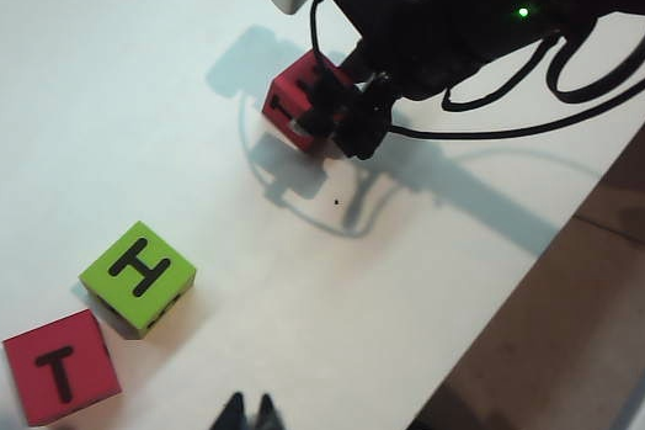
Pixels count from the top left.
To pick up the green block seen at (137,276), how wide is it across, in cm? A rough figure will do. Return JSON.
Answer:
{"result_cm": 5}
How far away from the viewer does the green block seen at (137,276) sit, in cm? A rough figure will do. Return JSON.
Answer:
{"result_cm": 35}
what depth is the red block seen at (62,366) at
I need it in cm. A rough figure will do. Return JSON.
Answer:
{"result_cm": 33}
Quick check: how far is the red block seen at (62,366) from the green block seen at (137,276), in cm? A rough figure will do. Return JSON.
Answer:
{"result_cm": 7}
